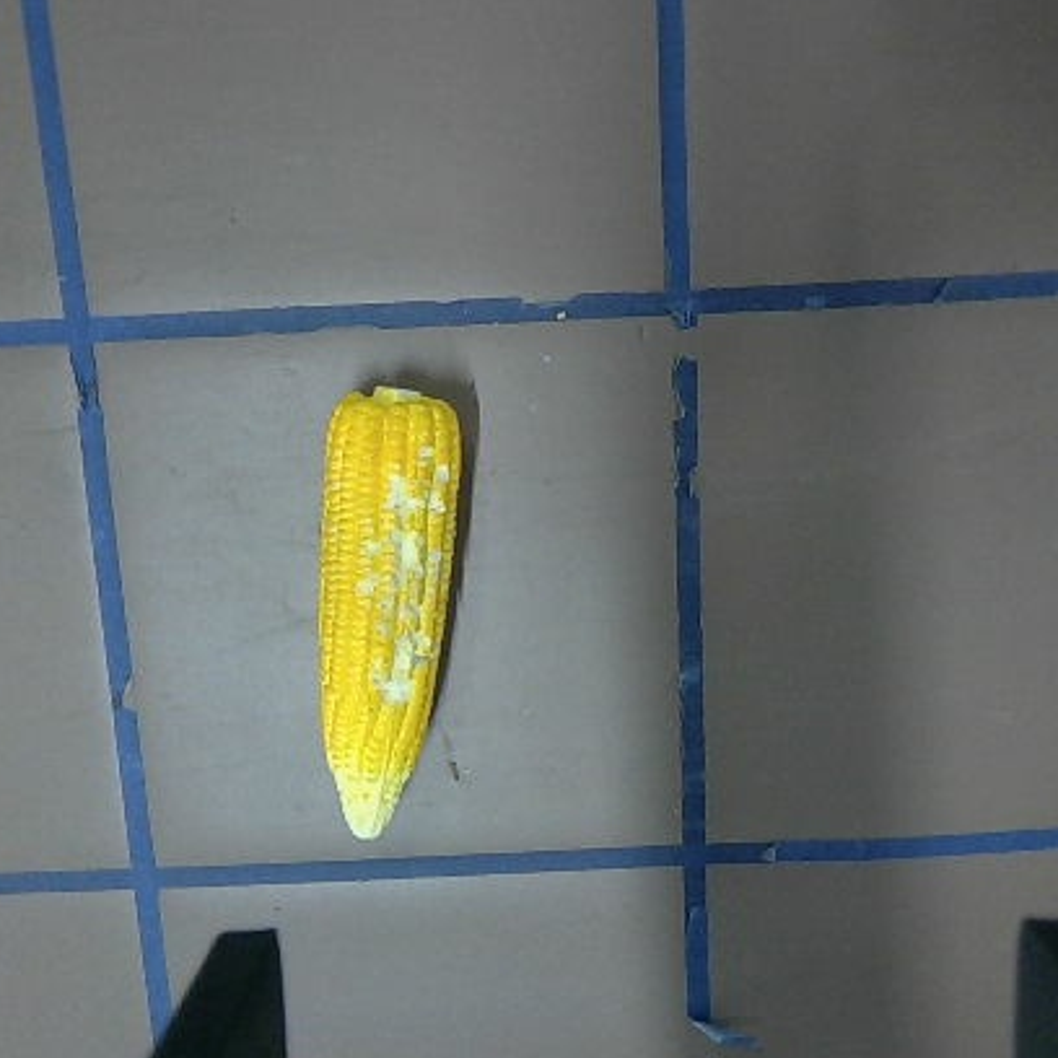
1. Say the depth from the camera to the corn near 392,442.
Roughly 17.5 in.
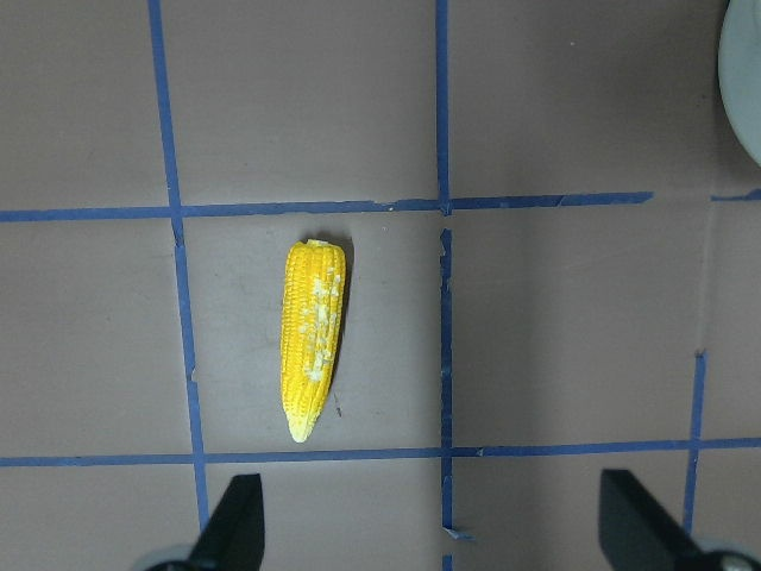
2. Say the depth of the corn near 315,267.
Roughly 18.1 in.
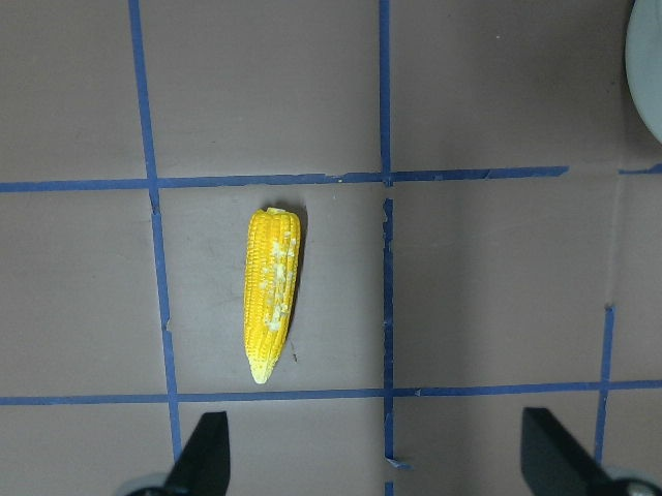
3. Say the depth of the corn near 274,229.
Roughly 18.0 in.
